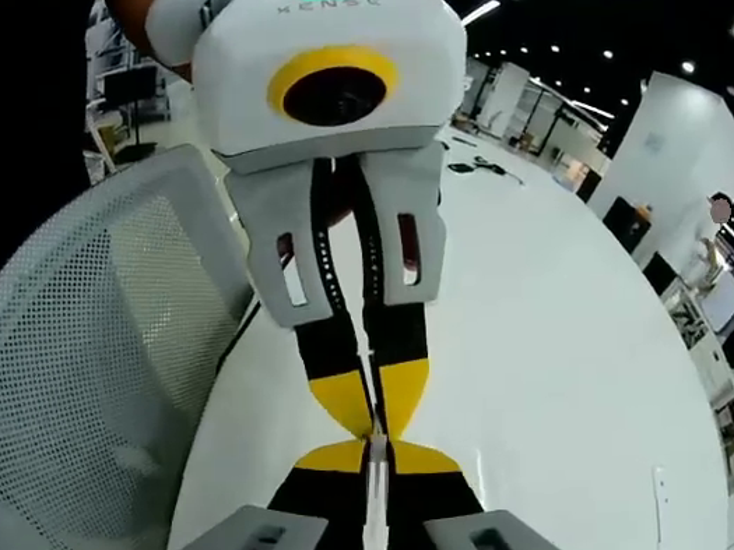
- depth to the spot at (218, 501): 0.139 m
- the spot at (564, 432) distance from lens: 0.246 m
- the long table at (568, 358) distance from viewpoint: 0.338 m
